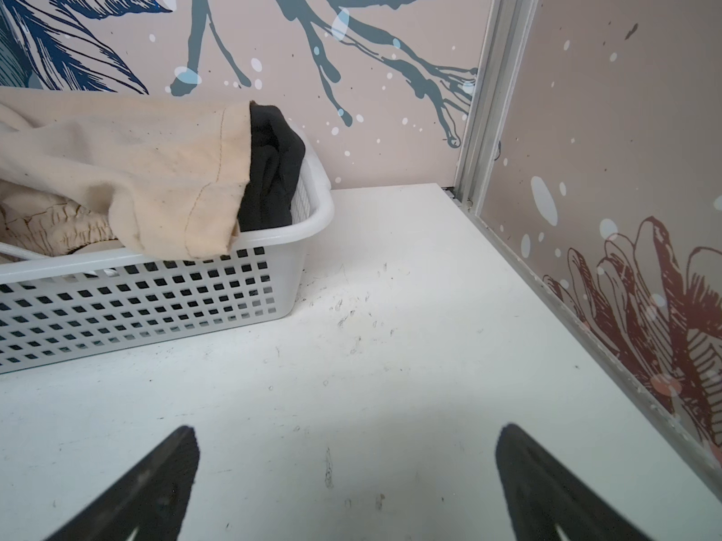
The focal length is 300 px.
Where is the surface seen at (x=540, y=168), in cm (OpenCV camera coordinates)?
(21.4, -11.5, 37.2)

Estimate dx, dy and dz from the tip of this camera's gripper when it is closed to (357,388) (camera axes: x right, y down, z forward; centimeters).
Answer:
(0.2, 3.1, 12.7)

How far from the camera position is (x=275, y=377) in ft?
0.75

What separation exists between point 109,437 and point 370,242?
0.28 meters

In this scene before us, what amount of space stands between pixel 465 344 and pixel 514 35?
369 mm

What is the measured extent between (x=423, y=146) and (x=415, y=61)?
108 mm

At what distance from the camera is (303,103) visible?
1.358ft

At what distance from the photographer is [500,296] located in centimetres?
30.1

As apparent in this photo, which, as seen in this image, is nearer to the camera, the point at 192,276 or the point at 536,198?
the point at 192,276

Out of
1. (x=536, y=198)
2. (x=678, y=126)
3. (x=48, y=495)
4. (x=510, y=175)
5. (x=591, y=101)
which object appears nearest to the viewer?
(x=48, y=495)

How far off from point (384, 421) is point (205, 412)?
0.12 meters

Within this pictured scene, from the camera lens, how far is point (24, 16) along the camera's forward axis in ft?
1.02

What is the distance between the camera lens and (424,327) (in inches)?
10.43

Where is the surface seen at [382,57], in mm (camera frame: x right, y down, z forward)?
(28, -264, 399)

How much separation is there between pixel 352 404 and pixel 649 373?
0.27 meters

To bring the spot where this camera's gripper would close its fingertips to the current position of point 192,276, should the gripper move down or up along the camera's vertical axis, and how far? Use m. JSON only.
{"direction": "up", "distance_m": 0.045}

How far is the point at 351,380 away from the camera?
0.742 feet

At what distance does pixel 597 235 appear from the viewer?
0.31 m

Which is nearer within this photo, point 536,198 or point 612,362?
point 612,362

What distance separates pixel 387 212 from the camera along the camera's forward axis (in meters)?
0.42

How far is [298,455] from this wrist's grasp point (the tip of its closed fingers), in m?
0.12

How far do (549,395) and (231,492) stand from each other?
219 millimetres

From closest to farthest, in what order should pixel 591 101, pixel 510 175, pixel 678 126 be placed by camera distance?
pixel 678 126 → pixel 591 101 → pixel 510 175

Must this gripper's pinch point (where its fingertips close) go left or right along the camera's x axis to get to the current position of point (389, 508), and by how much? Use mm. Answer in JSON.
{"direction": "right", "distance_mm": 21}

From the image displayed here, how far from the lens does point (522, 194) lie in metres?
0.41

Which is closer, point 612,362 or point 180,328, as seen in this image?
point 180,328

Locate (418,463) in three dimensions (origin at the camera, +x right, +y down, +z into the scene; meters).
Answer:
(0.035, 0.110, 0.189)
